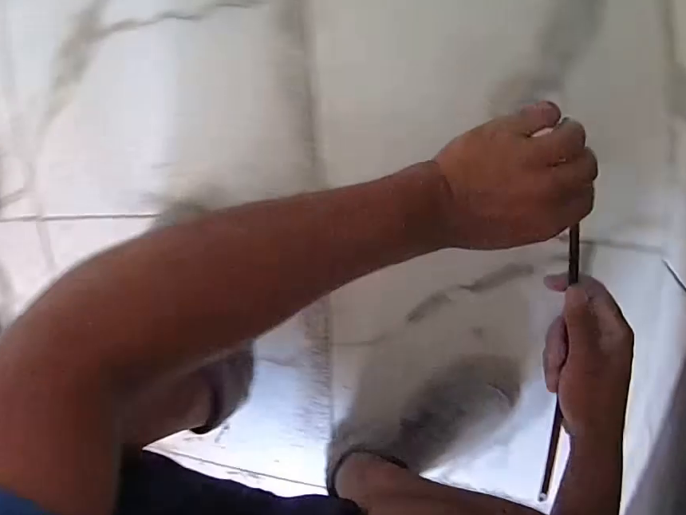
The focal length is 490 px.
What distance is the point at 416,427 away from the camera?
1.585 ft

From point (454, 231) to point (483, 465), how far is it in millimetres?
409

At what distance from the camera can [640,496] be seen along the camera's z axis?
0.400 m

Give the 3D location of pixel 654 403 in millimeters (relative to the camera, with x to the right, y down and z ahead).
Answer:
(320, 132, 407)

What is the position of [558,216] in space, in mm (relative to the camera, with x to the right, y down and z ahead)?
(140, -29, 297)

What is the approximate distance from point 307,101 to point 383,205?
201mm

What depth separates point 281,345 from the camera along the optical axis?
58.8 cm

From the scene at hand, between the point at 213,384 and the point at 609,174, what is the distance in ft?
1.528

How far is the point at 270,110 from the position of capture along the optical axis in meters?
0.451

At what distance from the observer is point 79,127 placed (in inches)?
19.70

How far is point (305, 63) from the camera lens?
0.427 meters

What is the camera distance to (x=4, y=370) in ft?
0.558

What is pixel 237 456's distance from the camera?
0.676 meters

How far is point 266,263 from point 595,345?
0.244m

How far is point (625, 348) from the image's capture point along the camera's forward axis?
323mm

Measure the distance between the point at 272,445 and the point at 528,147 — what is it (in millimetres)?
536

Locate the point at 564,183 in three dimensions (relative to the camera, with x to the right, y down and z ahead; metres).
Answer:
(0.142, -0.050, 0.289)
